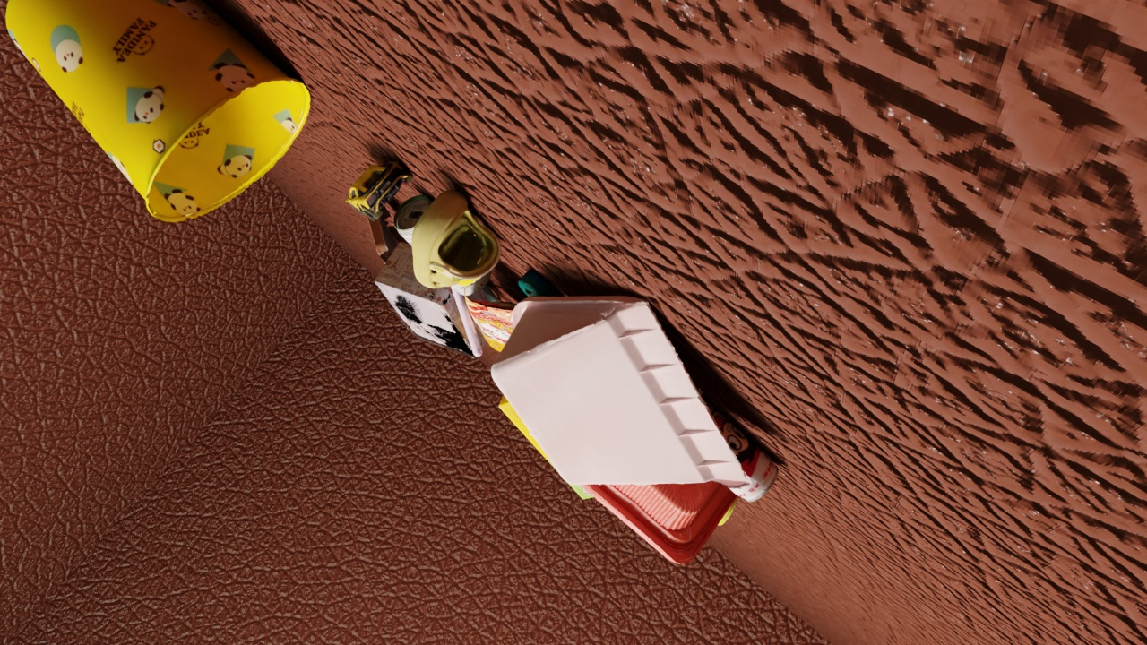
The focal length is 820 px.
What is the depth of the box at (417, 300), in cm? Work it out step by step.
Edge pixels: (413, 197), (477, 358)
Real span ≈ 26.6 cm
Apparent span = sqrt((477 - 413)^2 + (358 - 197)^2) = 173 px
Distance = focal length * real span / apparent span = 820 * 26.6 / 173 = 126.1 cm
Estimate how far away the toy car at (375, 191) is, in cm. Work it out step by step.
Edge pixels: (399, 160), (361, 213)
Real span ≈ 7.9 cm
Apparent span = sqrt((399 - 361)^2 + (213 - 160)^2) = 65 px
Distance = focal length * real span / apparent span = 820 * 7.9 / 65 = 99.7 cm
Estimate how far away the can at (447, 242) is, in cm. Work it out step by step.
Edge pixels: (449, 190), (449, 287)
Real span ≈ 12.3 cm
Apparent span = 287 - 190 = 97 px
Distance = focal length * real span / apparent span = 820 * 12.3 / 97 = 104.0 cm
